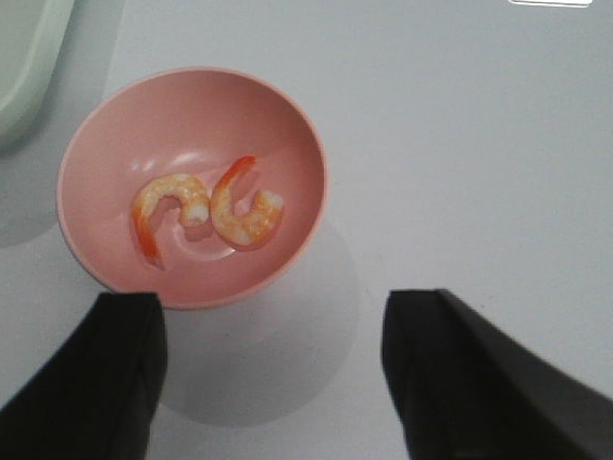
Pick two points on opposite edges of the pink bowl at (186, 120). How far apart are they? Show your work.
True span ≈ 13.2 cm
Edges: (68, 147), (316, 225)
Span in pixels = √((316 − 68)² + (225 − 147)²) = 260 px
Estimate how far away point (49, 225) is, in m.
0.322
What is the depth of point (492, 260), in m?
0.312
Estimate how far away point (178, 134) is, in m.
0.318
